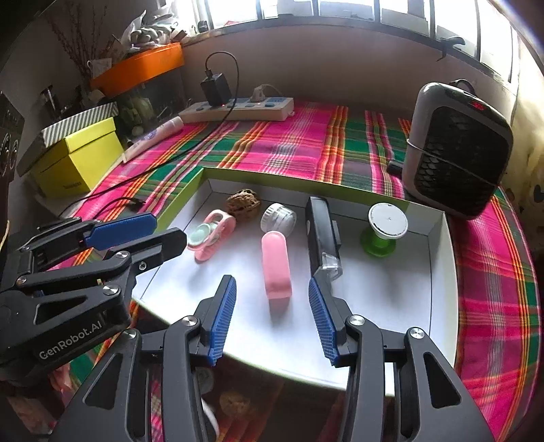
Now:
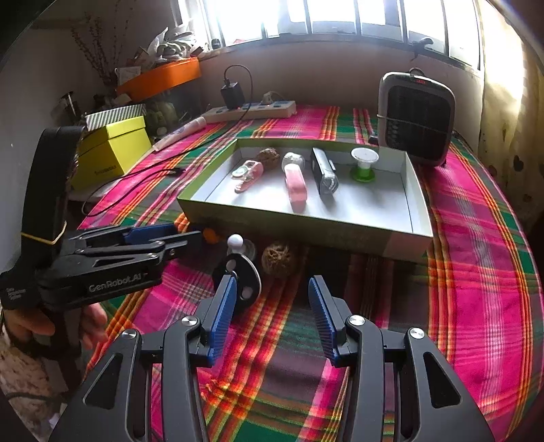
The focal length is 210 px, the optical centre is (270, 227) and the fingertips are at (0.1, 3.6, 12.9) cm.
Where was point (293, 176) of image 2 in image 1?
[272, 262]
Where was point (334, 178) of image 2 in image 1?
[336, 267]
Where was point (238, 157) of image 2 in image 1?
[206, 191]
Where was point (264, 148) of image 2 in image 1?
[238, 189]
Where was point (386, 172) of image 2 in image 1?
[409, 233]
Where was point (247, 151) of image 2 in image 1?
[218, 184]
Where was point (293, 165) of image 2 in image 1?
[276, 234]
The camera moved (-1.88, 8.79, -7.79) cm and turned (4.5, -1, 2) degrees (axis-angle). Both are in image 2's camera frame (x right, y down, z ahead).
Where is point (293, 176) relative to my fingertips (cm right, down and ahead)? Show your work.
Match in image 1: (272, 262)
Lens distortion: small
Without the rotation = (272, 262) rotated by (-4.5, 1, -2) degrees = (277, 279)
Parallax in y = 279 - 176 = 103 px
Pixels from centre = 279 - 227 = 52 px
Depth = (focal length * move down - pixels from centre * move ahead) / parallax = (210 * 8.79 - 52 * (-7.79)) / 103 = (1845.9 - (-405.08)) / 103 = 2250.98 / 103 = 21.9 cm
Right of the camera = (x - centre x) * depth / focal length = (293 - 270) * 21.9 / 210 = 2.4 cm
Down from the camera = (y - centre y) * depth / focal length = (176 - 227) * 21.9 / 210 = -5.3 cm
From the fingertips = (right, down, depth) - fingertips = (2.4, -5.3, 21.9) - (0.1, 3.6, 12.9) = (2.3, -8.9, 9.0) cm
Would the fingertips close on that exact spot? no
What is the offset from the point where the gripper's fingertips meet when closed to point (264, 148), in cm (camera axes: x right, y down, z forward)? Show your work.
Match in image 1: (238, 189)
Lens distortion: small
Without the rotation = (238, 189) rotated by (-4.5, 1, -2) degrees = (241, 207)
Parallax in y = 207 - 148 = 59 px
Pixels from centre = 207 - 227 = -20 px
Depth = (focal length * move down - pixels from centre * move ahead) / parallax = (210 * 8.79 - (-20) * (-7.79)) / 59 = (1845.9 - 155.8) / 59 = 1690.1 / 59 = 28.6 cm
Right of the camera ≈ -0.9 cm
Down from the camera ≈ -11.4 cm
From the fingertips = (right, down, depth) - fingertips = (-0.9, -11.4, 28.6) - (0.1, 3.6, 12.9) = (-1.0, -15.0, 15.7) cm
Would the fingertips close on that exact spot? no
